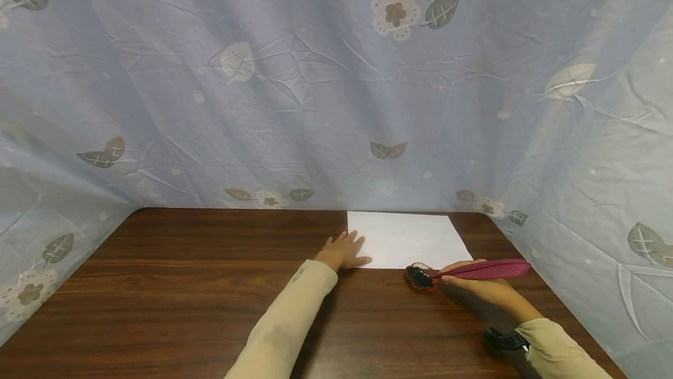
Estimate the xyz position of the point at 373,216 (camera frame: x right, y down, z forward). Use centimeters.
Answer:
(10.7, 8.9, 74.3)

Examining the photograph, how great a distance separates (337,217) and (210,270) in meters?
0.335

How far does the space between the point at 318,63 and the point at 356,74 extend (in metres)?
0.072

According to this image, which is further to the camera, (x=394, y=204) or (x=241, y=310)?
(x=394, y=204)

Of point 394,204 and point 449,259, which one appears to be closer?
point 449,259

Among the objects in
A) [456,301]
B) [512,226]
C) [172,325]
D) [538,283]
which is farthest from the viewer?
[512,226]

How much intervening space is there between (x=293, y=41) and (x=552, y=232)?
26.13 inches

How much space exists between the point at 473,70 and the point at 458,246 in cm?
44.5

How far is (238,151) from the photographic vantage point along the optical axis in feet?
1.877

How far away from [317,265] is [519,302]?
1.104ft

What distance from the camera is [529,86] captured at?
47.5 cm

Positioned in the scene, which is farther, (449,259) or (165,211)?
(165,211)

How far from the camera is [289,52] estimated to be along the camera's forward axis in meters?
0.442

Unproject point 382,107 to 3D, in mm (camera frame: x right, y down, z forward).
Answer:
(93, -182, 510)

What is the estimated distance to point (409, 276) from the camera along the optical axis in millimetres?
533

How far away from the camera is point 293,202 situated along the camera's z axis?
70.5cm

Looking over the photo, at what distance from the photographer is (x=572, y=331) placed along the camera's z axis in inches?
18.58

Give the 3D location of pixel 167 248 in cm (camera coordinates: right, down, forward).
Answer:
(-38.5, 15.2, 57.7)

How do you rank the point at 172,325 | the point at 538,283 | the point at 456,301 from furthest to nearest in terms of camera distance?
the point at 538,283, the point at 456,301, the point at 172,325

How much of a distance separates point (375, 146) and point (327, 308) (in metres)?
0.390

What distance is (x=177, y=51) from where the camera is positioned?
1.410ft

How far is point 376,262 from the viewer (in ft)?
1.891

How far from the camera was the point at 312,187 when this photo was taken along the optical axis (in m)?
0.670
